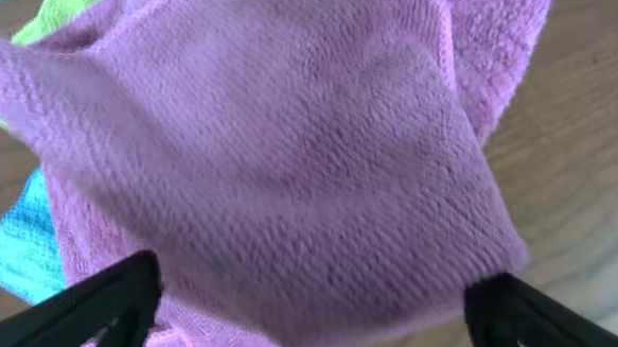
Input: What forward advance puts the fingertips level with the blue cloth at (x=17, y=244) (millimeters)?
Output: 70mm
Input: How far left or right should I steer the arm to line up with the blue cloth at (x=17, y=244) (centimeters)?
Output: left: 15.4cm
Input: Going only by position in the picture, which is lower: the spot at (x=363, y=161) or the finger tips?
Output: the finger tips
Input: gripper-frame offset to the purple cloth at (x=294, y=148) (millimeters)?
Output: left: 5mm, then up: 32mm, then forward: 20mm
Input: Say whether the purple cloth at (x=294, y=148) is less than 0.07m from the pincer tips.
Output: yes
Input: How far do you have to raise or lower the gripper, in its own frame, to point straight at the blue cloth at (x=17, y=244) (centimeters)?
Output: down: 4.5cm
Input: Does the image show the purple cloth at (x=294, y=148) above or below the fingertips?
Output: above
